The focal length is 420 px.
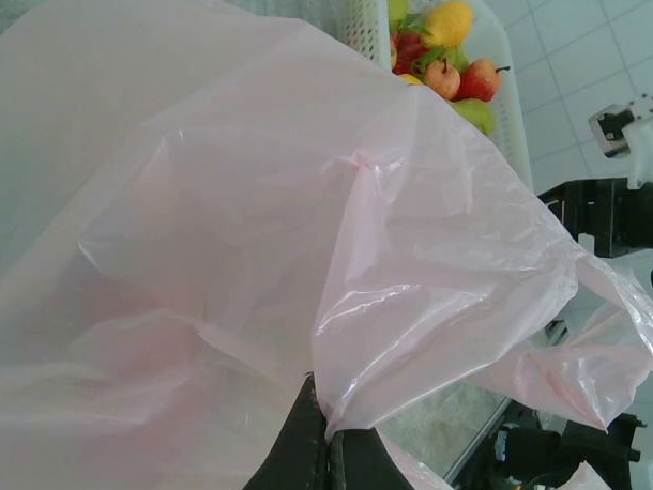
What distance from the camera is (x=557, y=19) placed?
63.6 cm

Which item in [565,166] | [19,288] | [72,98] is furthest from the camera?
[565,166]

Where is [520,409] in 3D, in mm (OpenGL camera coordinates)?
(268, -227, -575)

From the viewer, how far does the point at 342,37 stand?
479 millimetres

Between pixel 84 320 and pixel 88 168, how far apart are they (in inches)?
3.83

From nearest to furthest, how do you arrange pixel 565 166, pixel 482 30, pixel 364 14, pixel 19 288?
1. pixel 19 288
2. pixel 364 14
3. pixel 482 30
4. pixel 565 166

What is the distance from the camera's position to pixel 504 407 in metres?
0.557

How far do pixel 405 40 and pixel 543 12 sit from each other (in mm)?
309

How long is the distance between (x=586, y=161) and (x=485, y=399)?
0.407 meters

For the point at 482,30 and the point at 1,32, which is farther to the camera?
the point at 482,30

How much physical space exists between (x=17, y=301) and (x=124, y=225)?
0.071 m

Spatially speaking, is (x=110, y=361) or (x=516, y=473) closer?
(x=110, y=361)

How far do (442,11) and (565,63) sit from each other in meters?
0.271

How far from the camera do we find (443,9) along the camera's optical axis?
0.497m

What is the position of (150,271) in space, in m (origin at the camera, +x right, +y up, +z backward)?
(-0.107, -0.016, -0.253)

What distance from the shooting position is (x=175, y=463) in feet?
0.841

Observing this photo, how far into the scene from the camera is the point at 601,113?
0.365 metres

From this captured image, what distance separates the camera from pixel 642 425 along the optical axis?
43.4 centimetres

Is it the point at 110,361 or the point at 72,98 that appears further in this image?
the point at 72,98

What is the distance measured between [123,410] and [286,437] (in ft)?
0.751

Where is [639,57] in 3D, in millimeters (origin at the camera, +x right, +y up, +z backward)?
(433, 260, -585)

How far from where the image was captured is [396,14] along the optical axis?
455 millimetres

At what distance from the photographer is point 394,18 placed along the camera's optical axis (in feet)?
1.495
